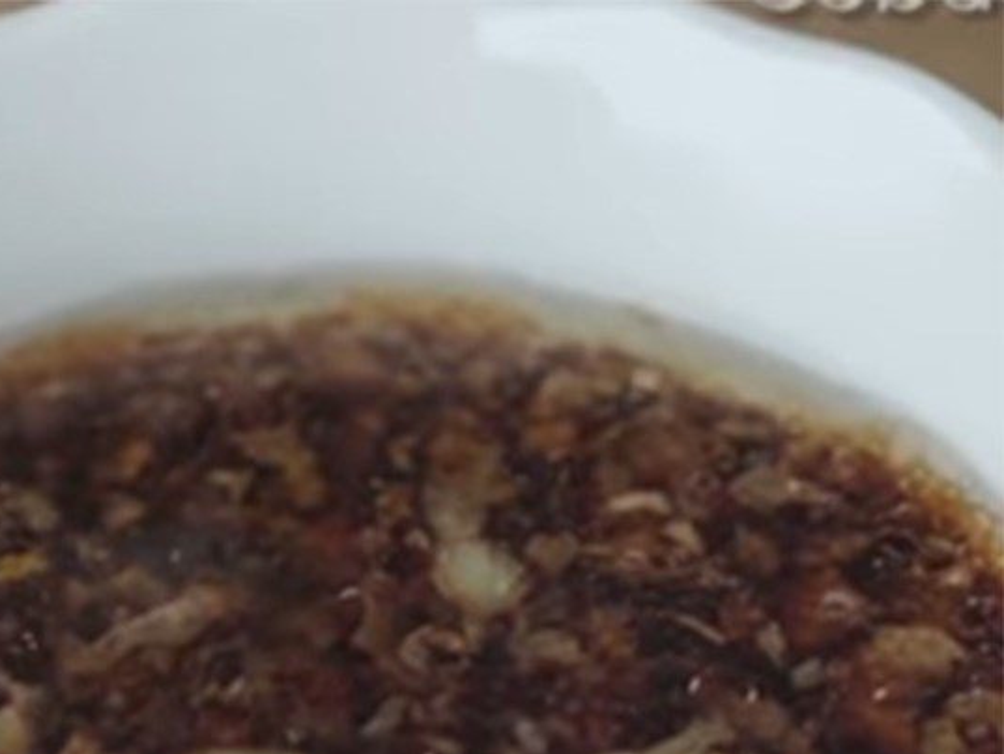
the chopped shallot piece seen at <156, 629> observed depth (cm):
36.2
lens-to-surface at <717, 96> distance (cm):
39.0
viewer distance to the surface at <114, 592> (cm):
36.7
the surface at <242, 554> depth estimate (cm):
37.1
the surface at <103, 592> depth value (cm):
36.7
